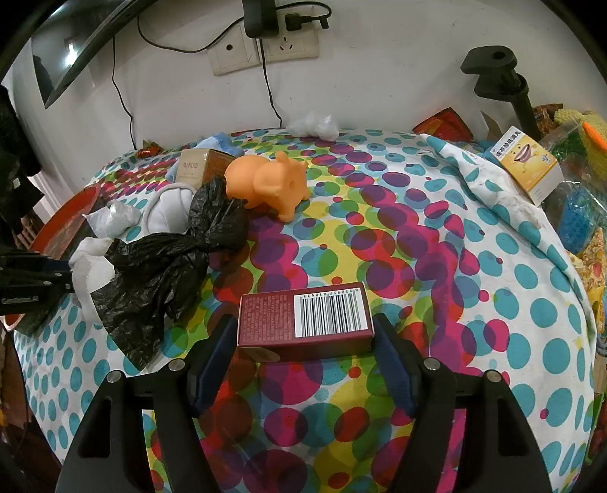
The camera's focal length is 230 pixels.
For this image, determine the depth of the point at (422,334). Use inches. approx. 4.1 in
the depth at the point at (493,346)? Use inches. approx. 3.8 in
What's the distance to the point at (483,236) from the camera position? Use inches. approx. 5.8 in
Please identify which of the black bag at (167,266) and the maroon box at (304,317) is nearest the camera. the maroon box
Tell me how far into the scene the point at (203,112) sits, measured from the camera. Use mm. approx. 333 mm
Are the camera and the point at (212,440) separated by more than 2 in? yes
